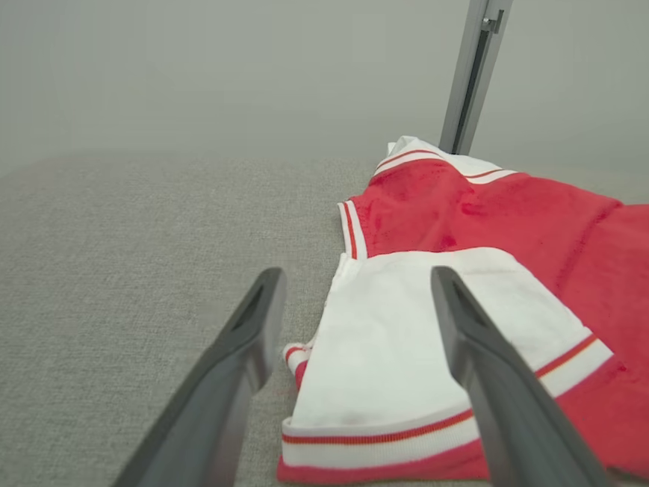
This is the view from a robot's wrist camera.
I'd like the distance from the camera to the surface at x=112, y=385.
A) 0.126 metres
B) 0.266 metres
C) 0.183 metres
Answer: C
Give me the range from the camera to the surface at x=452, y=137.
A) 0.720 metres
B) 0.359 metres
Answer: A
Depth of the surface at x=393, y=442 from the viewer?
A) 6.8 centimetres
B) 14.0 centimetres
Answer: B
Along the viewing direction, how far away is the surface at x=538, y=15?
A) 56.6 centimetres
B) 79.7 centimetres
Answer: A
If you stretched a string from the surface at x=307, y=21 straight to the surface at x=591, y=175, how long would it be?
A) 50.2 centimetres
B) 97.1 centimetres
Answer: A
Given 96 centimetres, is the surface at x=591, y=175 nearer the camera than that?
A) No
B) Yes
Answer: B
